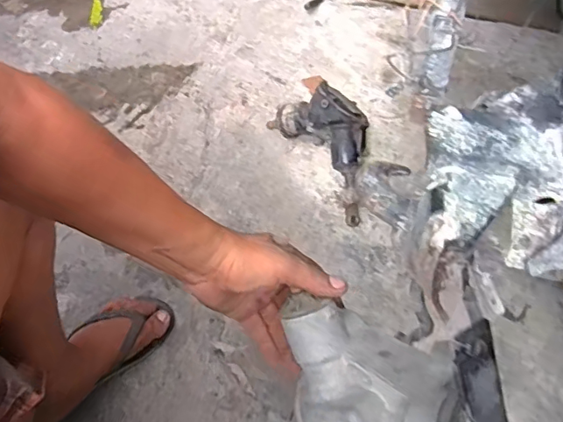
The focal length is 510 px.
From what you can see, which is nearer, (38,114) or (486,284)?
(38,114)

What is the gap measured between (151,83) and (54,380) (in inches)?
27.75

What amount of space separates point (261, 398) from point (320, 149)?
0.469 metres

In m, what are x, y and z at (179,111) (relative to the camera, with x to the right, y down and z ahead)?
(-0.223, -0.219, 1.084)

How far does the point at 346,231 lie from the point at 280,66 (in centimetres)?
43.5

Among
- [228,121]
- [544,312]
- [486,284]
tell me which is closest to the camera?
[486,284]

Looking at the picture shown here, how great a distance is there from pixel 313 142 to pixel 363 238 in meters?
0.223

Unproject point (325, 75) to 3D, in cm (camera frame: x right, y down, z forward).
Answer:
(9.5, -30.6, 113.7)

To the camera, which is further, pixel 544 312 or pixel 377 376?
pixel 544 312

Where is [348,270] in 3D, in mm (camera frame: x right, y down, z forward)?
(104, 91, 881)

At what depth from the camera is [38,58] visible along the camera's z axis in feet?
3.822

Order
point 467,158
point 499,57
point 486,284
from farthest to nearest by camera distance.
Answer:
point 499,57, point 486,284, point 467,158

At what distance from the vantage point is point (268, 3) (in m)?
1.292

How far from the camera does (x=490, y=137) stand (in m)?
0.387

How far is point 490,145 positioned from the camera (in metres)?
0.382

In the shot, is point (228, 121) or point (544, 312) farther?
point (228, 121)

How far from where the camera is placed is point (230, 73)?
3.641 feet

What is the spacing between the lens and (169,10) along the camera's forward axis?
4.295ft

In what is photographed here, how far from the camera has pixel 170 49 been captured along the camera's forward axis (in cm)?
120.9

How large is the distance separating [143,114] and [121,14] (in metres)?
0.396

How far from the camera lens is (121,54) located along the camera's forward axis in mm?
1189

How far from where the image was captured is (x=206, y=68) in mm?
1175

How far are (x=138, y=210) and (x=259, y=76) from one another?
0.798m
